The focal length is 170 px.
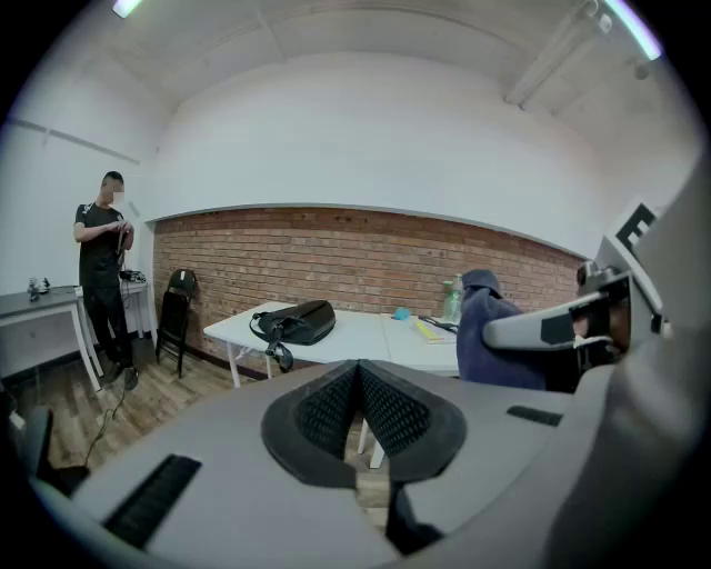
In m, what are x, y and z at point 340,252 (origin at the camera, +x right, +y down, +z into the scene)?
(-0.102, -0.188, 1.120)

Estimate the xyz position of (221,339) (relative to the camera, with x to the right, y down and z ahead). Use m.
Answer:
(-0.560, 0.247, 0.570)

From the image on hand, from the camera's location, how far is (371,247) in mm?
1104

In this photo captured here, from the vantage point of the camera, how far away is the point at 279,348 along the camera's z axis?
55.0 cm

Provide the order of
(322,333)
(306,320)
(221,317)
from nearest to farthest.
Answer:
(306,320) → (322,333) → (221,317)

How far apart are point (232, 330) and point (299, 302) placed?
55.9 centimetres

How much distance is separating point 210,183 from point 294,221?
0.847m

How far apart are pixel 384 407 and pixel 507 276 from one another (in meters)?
1.525

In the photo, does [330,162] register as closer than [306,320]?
No

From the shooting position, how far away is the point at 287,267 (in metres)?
1.152

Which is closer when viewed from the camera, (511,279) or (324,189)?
(324,189)

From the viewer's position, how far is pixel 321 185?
3.120 ft

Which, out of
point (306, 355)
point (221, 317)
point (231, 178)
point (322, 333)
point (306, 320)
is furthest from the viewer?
point (221, 317)

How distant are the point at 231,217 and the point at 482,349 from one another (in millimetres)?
1644

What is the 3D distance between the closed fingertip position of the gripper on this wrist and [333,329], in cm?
74.3

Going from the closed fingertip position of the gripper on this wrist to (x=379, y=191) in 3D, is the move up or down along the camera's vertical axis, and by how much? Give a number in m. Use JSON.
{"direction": "up", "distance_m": 0.588}

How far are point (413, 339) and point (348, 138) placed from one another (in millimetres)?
1273

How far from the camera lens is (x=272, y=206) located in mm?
1026

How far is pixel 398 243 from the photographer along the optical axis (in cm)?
109.0

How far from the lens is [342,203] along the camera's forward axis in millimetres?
956

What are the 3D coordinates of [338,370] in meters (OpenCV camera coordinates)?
(-0.011, 0.055, 0.094)

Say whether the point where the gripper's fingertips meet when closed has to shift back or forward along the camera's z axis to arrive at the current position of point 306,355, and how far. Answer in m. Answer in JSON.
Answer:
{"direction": "forward", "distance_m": 0.450}

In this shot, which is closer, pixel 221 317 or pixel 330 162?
pixel 330 162

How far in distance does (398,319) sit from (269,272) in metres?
0.967

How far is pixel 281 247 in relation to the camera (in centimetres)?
114.4

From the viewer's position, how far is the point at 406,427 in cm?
6.1

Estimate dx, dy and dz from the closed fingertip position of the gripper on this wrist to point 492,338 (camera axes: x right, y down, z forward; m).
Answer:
(0.111, -0.003, 0.007)
